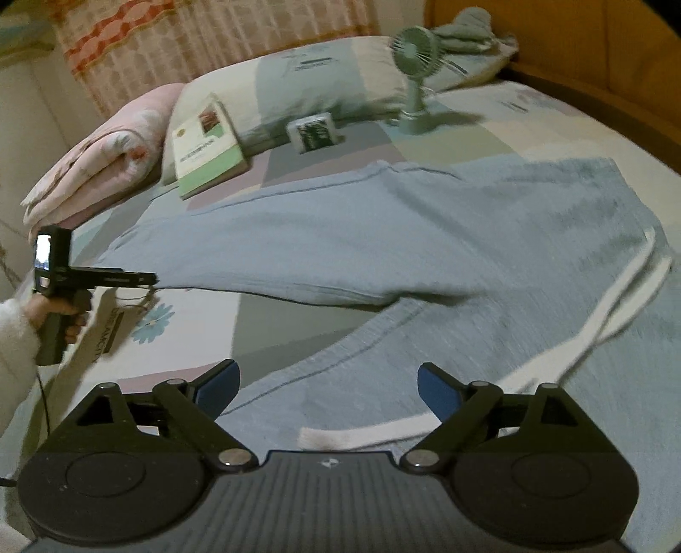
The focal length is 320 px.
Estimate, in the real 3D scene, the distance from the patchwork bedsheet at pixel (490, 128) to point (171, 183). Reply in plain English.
The real-world distance between the patchwork bedsheet at pixel (490, 128) and point (171, 183) is approximately 76.5 centimeters.
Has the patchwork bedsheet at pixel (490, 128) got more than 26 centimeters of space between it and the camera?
yep
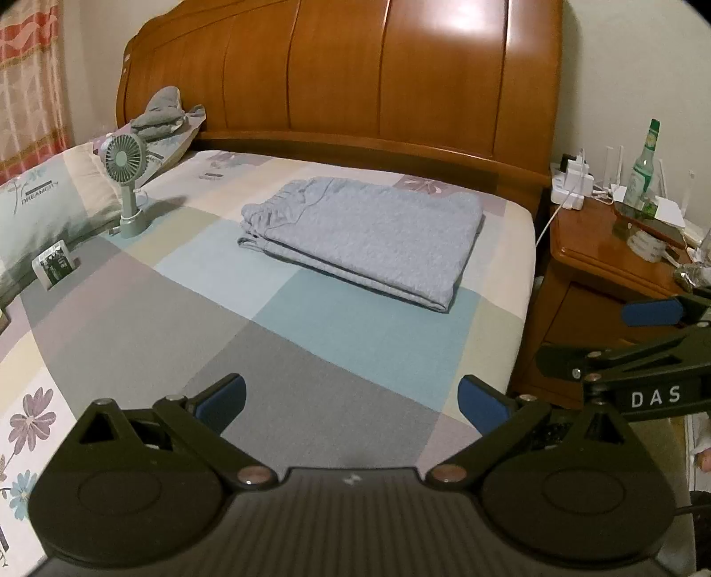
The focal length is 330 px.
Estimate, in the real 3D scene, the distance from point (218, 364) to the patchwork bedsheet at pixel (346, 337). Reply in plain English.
The real-world distance between point (218, 364) and the patchwork bedsheet at pixel (346, 337) is approximately 14.4 centimeters.
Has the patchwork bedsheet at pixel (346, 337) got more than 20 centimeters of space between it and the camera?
yep
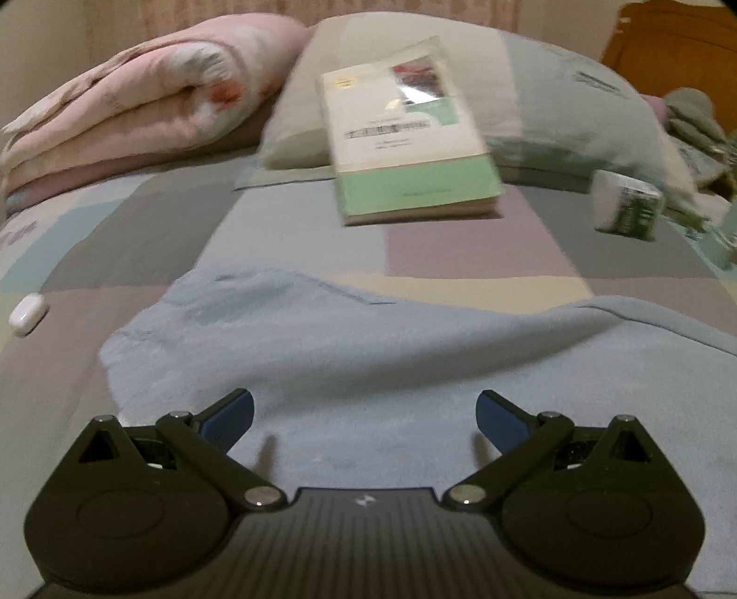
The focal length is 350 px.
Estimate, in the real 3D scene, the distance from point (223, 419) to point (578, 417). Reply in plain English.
The real-world distance between point (223, 419) and point (578, 417) is approximately 18.7 centimeters.
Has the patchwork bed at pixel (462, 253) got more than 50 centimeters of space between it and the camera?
nope
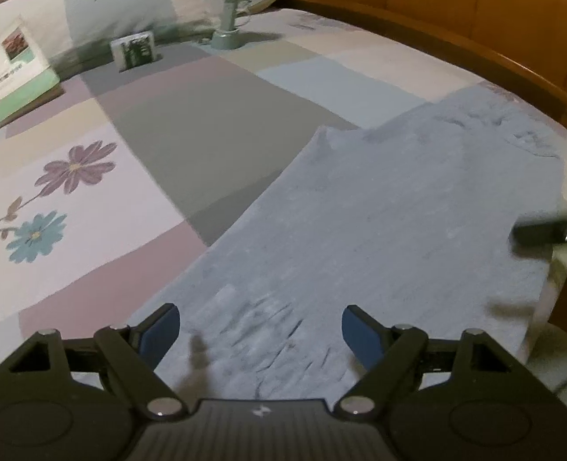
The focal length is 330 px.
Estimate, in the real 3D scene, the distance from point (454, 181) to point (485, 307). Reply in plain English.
The real-world distance between point (454, 181) and point (485, 307) is approximately 15.7 centimeters.
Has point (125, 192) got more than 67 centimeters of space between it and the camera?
nope
